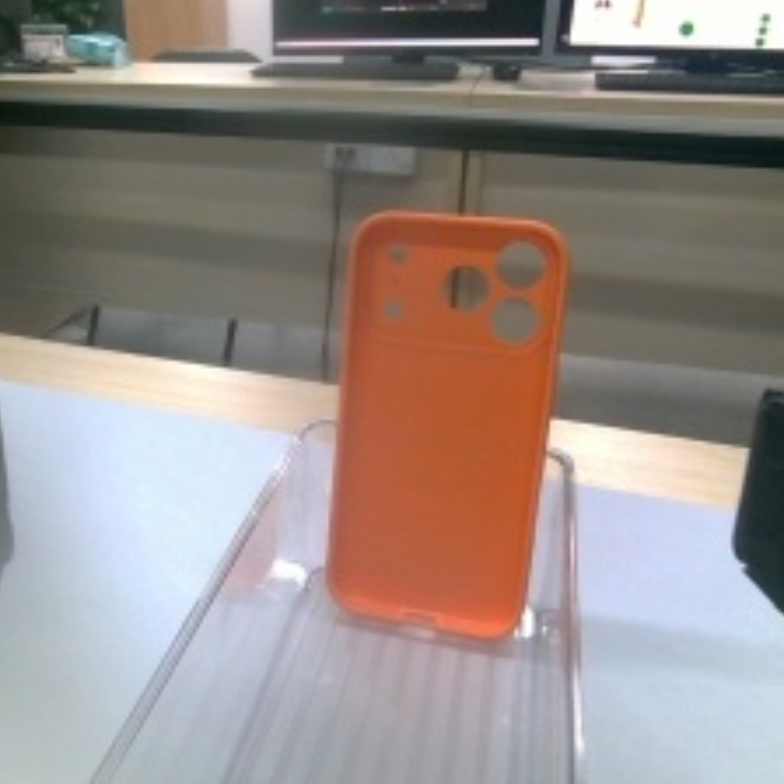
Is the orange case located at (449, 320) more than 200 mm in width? no
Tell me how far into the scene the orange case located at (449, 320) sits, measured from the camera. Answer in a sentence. Seen from the camera, the orange case located at (449, 320) lies at a depth of 272 mm.
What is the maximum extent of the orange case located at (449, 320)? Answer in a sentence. Based on the photo, the length of the orange case located at (449, 320) is estimated at 152 mm.
